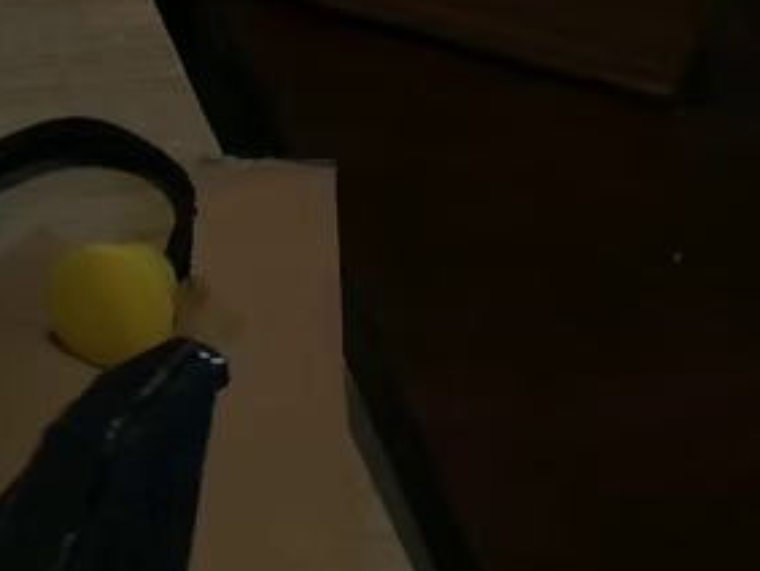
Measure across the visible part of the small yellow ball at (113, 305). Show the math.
Physical span ≈ 2.9 cm
Endpoints: (47, 305), (176, 305)
Span in pixels = 176 - 47 = 129 px
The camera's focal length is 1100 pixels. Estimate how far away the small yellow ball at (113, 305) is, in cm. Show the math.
Depth = focal length · physical span / span in pixels = 1100 · 2.9 / 129 = 24.7 cm
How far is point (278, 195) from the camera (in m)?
0.31
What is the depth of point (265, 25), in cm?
42.6
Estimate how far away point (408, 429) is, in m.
0.30
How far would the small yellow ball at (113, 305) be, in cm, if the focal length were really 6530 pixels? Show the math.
Depth = focal length · physical span / span in pixels = 6530 · 2.9 / 129 = 146.8 cm
